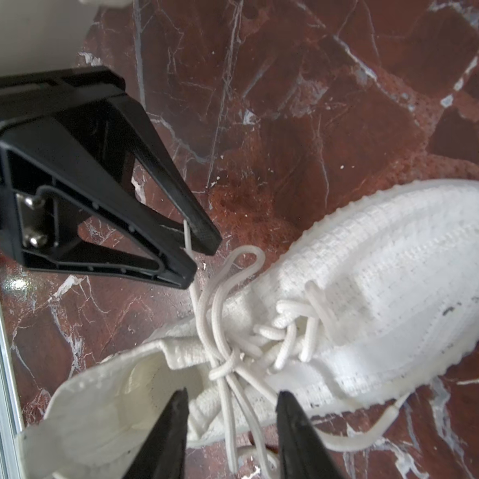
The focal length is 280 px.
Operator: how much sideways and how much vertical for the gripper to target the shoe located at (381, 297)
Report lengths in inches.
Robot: 3.1 inches to the right, then 0.1 inches up
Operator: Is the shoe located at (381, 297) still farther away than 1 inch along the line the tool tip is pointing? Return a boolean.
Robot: true
